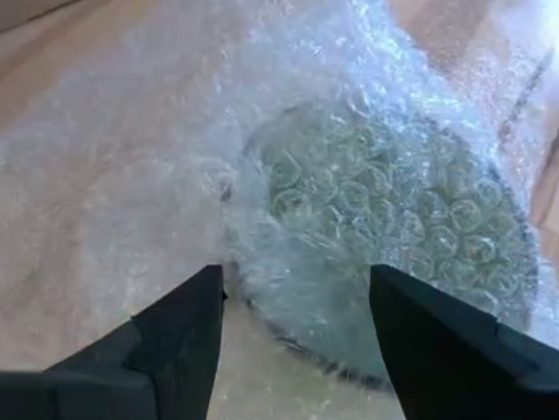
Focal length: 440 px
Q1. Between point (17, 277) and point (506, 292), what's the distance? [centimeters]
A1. 19.0

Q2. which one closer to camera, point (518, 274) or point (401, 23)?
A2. point (518, 274)

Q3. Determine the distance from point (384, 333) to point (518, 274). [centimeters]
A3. 6.2

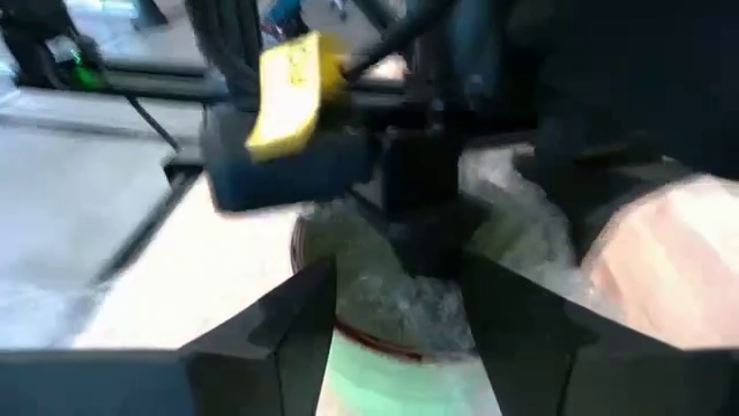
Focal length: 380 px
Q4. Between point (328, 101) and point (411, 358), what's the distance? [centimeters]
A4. 7.2

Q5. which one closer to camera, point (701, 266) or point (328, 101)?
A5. point (328, 101)

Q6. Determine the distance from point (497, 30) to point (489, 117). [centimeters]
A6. 2.3

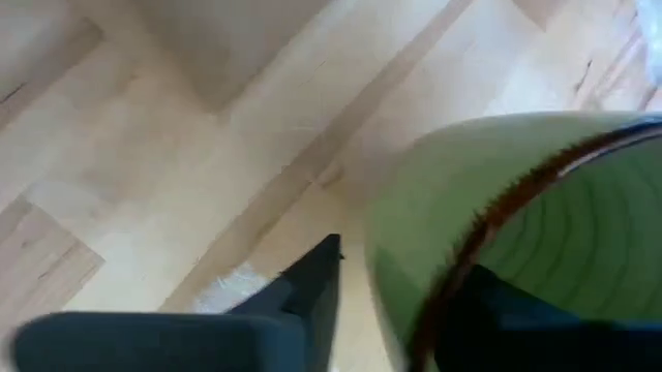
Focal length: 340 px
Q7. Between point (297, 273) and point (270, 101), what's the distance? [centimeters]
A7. 9.5

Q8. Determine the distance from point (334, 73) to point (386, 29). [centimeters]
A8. 3.5

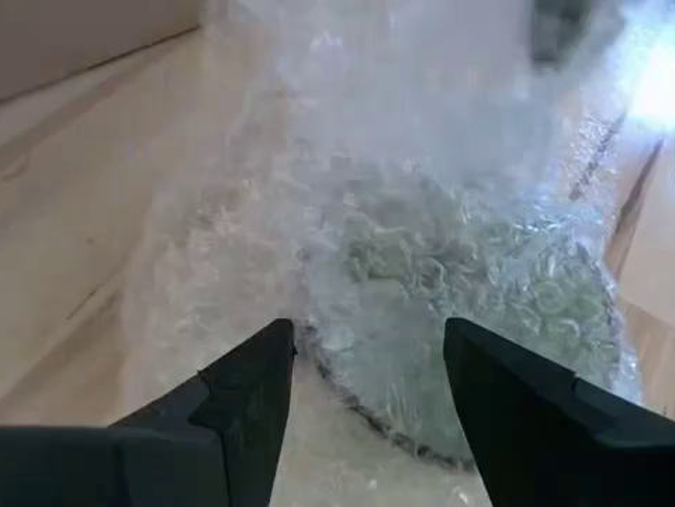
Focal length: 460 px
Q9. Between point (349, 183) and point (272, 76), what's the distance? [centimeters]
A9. 9.4

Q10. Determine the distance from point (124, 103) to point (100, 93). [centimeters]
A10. 1.5

